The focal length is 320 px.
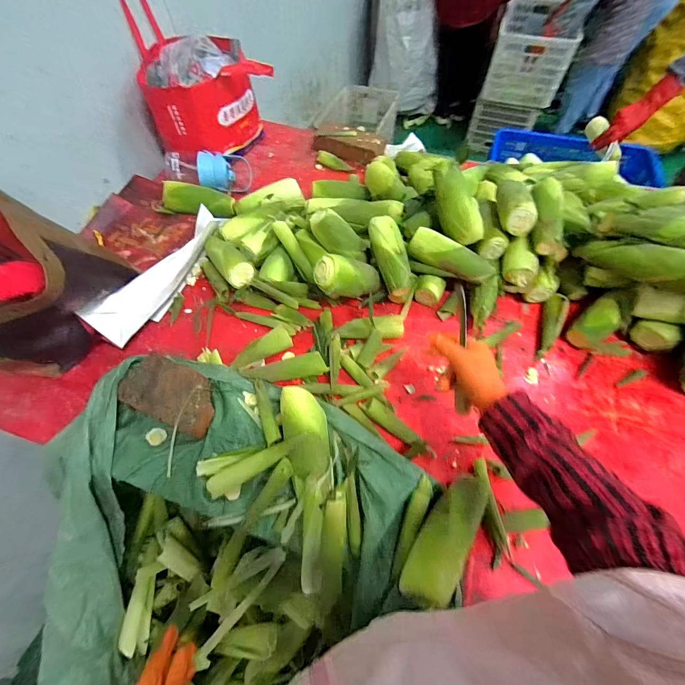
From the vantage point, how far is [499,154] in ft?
4.52

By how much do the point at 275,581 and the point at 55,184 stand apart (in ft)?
3.33

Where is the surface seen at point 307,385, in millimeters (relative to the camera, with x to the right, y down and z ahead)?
(-71, 88, 647)

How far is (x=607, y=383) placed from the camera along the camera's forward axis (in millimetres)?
663

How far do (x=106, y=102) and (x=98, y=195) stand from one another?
222 millimetres

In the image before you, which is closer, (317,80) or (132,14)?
(132,14)

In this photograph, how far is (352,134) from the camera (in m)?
1.03

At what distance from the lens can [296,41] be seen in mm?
1620

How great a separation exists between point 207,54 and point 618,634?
132.9 cm

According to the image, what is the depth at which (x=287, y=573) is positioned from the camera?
2.123ft

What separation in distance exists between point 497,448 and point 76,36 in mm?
1164

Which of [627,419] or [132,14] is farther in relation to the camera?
[132,14]

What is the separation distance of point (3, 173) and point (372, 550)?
1009 millimetres

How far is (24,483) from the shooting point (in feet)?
3.17

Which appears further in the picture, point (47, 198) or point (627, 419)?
point (47, 198)

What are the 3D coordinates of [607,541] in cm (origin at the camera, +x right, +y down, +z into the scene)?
(23.5, 17.7, 28.2)

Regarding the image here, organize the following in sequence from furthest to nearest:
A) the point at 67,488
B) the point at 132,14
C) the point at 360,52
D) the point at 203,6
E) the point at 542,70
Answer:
the point at 360,52 > the point at 542,70 > the point at 203,6 > the point at 132,14 > the point at 67,488

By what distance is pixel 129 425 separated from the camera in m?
0.60

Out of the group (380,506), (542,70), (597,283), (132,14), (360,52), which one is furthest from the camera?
(360,52)

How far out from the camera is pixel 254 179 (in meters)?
0.98

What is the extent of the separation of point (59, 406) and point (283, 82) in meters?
1.79

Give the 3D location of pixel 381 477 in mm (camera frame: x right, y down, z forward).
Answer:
(66, 226, 532)

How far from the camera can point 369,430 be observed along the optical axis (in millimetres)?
591
